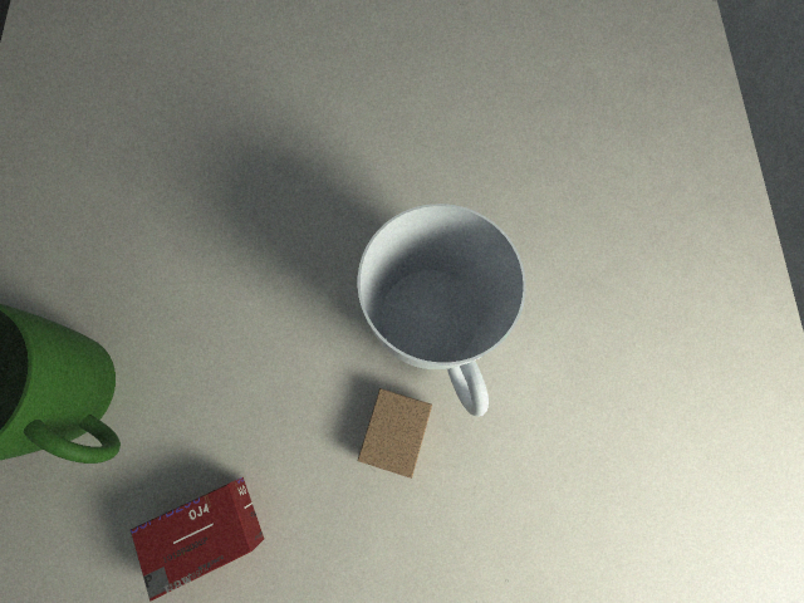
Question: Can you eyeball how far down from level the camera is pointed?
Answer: ~76°.

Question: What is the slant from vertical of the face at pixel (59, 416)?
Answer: ~4°.

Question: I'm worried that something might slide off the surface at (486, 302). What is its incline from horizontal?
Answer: ~83°.

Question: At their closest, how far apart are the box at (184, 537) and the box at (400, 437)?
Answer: ~0.082 meters.

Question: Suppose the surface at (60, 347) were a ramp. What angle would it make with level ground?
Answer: ~87°.

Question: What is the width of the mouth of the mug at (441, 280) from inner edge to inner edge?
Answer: ~0.094 meters.

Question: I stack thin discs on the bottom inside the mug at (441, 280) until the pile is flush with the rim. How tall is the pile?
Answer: ~0.098 meters.

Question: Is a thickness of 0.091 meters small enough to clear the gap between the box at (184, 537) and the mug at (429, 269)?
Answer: Yes.

